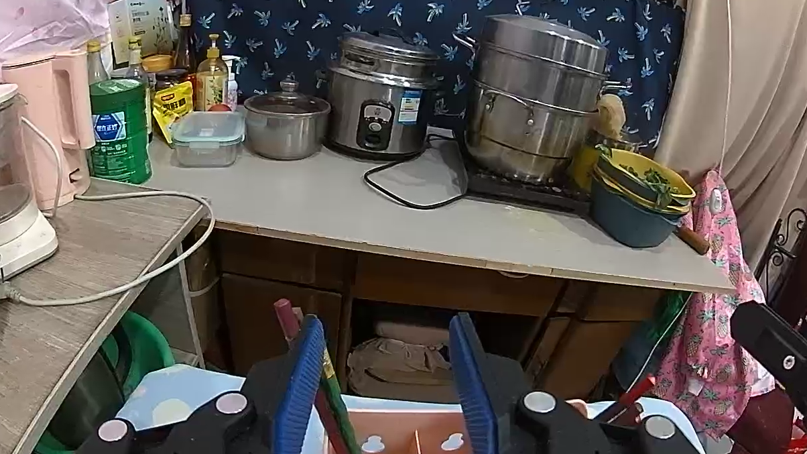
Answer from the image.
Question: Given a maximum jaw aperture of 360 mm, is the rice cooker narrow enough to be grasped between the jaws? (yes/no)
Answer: yes

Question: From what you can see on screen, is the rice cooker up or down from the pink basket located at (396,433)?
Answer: up

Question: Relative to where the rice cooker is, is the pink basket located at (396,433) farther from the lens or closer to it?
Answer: closer

